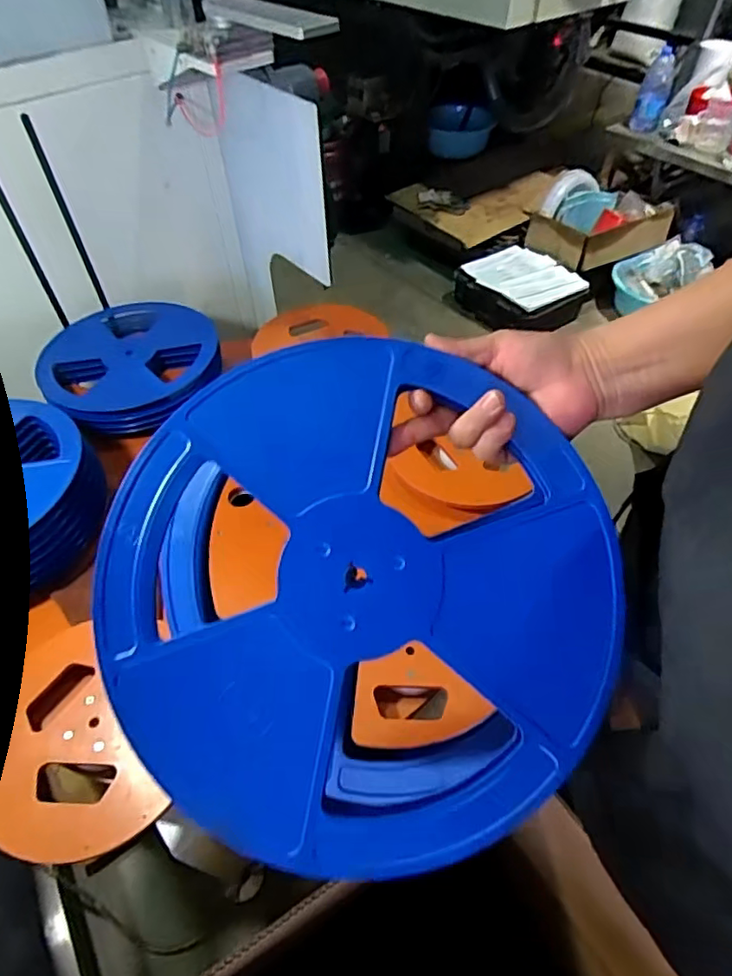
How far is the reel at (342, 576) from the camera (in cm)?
35.2
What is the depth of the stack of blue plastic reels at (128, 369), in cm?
106.7
